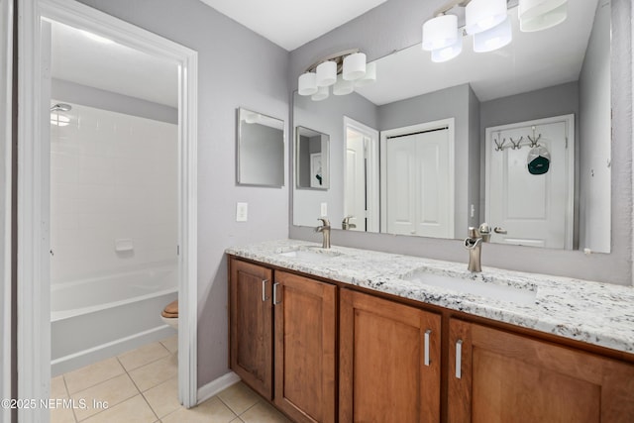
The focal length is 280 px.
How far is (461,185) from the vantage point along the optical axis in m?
1.38

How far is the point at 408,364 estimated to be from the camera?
953 mm

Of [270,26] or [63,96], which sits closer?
[270,26]

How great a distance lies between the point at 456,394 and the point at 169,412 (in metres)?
1.53

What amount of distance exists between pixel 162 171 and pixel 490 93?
10.0 feet

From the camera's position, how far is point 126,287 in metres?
2.71

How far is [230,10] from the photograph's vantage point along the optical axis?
1684 mm

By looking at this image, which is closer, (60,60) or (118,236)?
(60,60)

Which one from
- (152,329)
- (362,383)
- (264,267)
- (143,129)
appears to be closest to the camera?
(362,383)

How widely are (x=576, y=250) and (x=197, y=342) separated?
1.92 m

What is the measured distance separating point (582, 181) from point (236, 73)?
6.24 ft

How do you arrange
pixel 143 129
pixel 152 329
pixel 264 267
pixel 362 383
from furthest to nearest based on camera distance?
pixel 143 129 > pixel 152 329 > pixel 264 267 > pixel 362 383

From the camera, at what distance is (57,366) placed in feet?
6.11

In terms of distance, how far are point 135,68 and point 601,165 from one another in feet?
9.87

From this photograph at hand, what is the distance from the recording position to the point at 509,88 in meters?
1.25

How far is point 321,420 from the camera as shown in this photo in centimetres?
122

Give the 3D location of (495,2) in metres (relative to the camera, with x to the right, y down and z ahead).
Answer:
(0.75, -0.88, 1.16)

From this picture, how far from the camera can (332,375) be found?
117 cm

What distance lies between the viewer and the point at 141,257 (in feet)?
9.34

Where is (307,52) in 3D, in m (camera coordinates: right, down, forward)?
(-0.07, -1.15, 2.01)

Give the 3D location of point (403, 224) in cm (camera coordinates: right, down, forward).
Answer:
(49, 7, 158)

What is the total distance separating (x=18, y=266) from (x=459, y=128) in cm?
201

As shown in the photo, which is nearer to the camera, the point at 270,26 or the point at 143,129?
the point at 270,26
